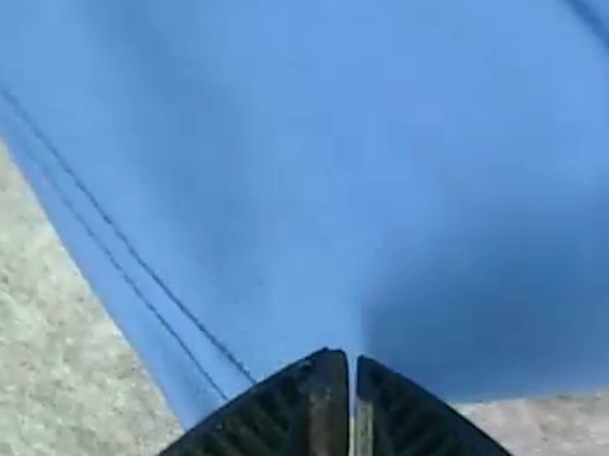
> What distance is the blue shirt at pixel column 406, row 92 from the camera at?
~4.4in
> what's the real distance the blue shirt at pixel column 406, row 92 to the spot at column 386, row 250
~1.1in
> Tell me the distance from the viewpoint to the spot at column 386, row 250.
~5.0in
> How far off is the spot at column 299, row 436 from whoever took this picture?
~4.5in
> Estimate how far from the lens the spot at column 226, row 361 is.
~5.9in
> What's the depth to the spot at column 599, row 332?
~4.7in
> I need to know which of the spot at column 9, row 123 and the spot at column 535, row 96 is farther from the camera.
the spot at column 9, row 123
